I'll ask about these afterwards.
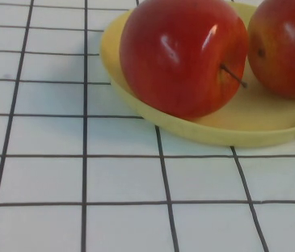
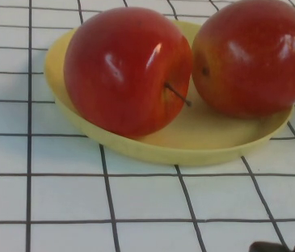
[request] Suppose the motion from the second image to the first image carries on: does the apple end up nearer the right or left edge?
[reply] right
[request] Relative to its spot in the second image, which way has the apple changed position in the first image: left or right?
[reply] right
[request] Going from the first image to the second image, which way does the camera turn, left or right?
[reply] right
